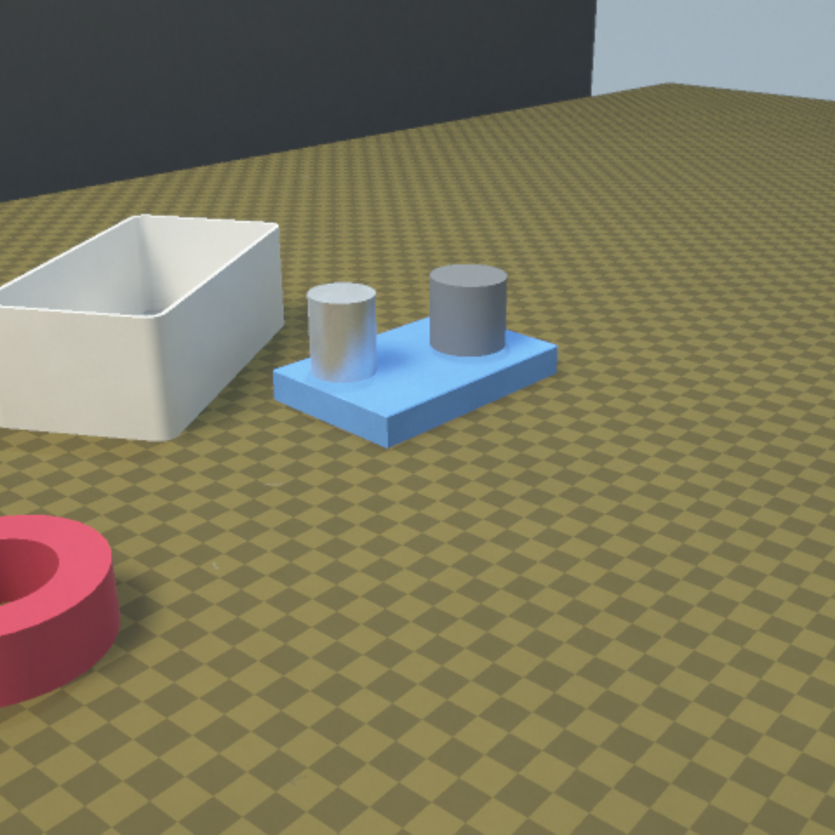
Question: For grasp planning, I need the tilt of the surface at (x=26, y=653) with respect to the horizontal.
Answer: 90 degrees.

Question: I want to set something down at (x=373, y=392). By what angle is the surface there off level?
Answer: 0 degrees.

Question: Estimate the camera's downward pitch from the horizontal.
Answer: 24 degrees.

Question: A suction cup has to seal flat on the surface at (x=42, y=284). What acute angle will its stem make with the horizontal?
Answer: 0 degrees.

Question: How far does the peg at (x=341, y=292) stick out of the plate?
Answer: 0.030 m.

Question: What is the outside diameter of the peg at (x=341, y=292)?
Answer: 0.025 m.

